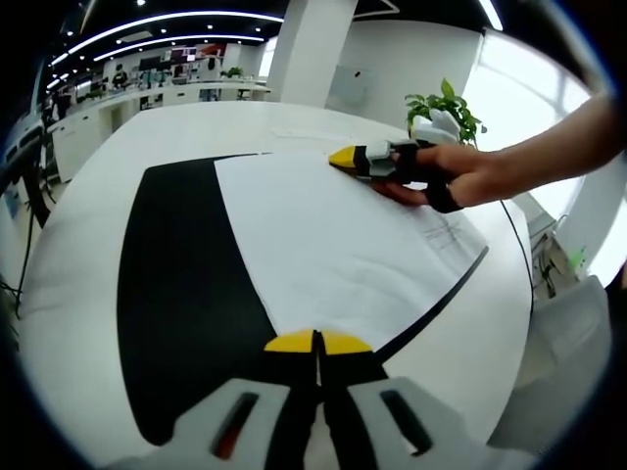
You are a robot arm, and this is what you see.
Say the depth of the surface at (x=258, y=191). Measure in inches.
about 8.9 in
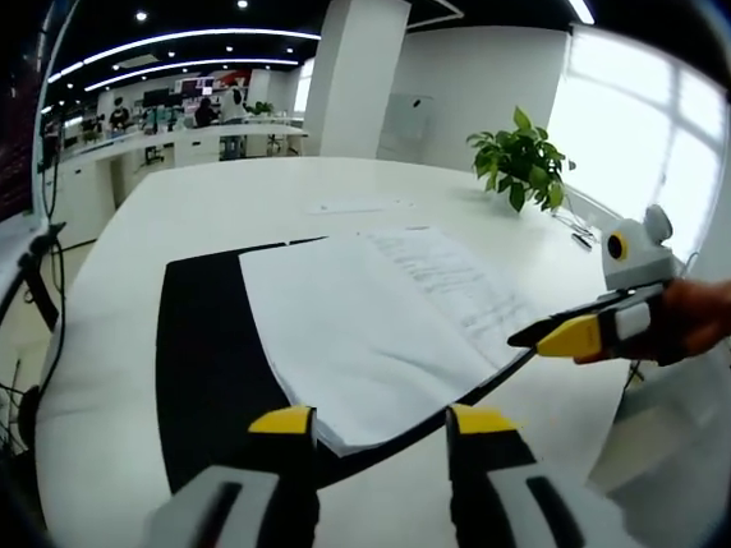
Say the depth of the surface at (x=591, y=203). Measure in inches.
about 64.6 in
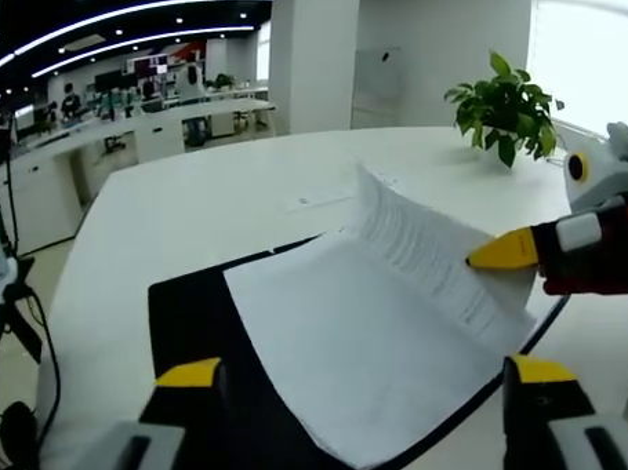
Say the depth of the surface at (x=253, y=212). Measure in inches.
about 20.6 in
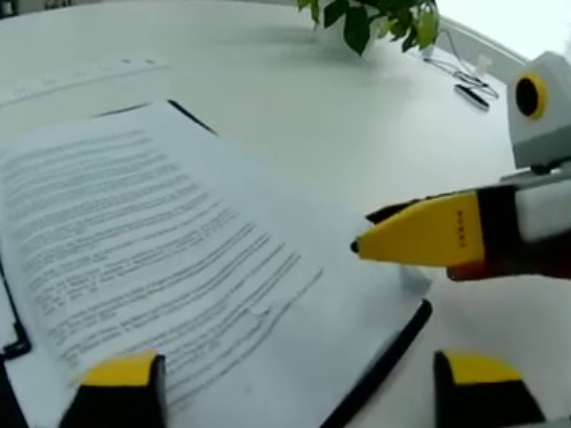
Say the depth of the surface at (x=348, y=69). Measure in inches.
about 24.3 in
